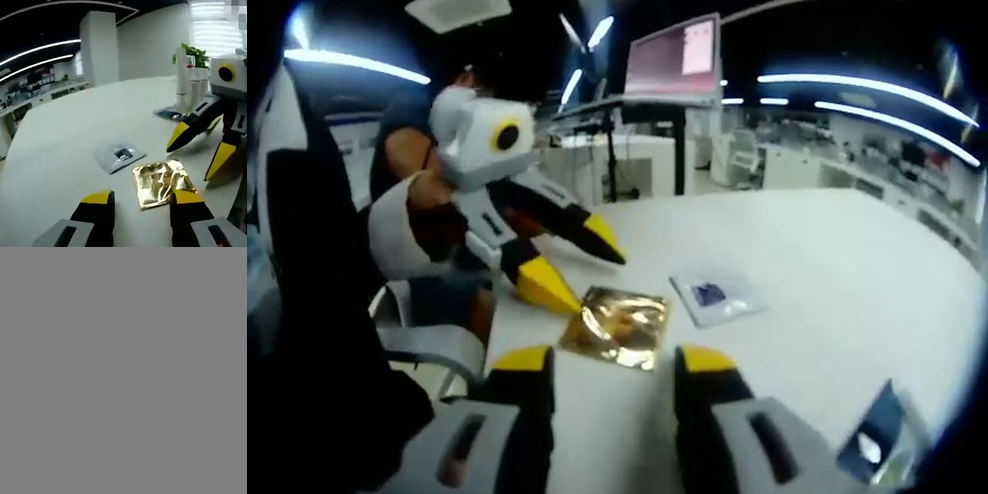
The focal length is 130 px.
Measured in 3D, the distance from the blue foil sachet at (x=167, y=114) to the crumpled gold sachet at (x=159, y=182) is 21 cm.
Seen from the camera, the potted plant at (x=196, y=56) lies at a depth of 89 cm.
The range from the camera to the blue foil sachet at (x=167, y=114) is 30 cm.
